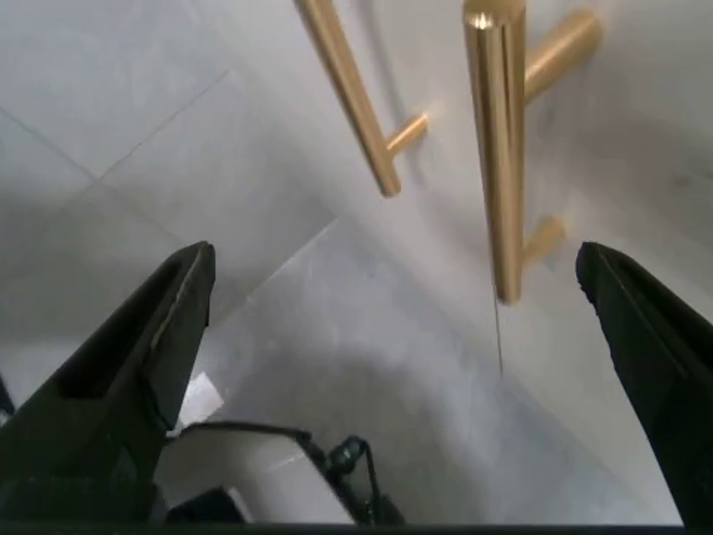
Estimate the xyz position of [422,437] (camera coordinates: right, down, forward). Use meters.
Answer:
(0.101, 0.257, 0.734)

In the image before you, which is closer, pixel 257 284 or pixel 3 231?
pixel 3 231

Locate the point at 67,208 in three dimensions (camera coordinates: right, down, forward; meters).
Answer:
(-0.349, -0.071, 0.592)

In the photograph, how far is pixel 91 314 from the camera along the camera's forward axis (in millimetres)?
740

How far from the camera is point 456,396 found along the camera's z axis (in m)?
0.735

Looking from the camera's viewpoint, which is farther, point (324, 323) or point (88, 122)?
point (324, 323)

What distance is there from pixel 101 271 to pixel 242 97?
316mm

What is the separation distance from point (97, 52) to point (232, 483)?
0.480 meters

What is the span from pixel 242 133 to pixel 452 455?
21.51 inches

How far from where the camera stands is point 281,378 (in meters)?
0.848

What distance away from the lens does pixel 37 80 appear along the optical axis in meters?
0.467

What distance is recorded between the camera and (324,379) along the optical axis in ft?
2.688

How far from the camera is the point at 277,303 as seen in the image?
90.0 centimetres

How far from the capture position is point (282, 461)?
0.555 m

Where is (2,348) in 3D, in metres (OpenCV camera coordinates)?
(-0.509, 0.116, 0.704)

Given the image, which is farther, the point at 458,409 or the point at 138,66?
the point at 458,409

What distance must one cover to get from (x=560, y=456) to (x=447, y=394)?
17.5 centimetres

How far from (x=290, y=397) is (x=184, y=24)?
0.578 m

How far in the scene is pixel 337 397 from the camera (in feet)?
2.625

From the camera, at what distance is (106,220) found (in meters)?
0.634

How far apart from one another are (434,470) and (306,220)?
1.490 feet
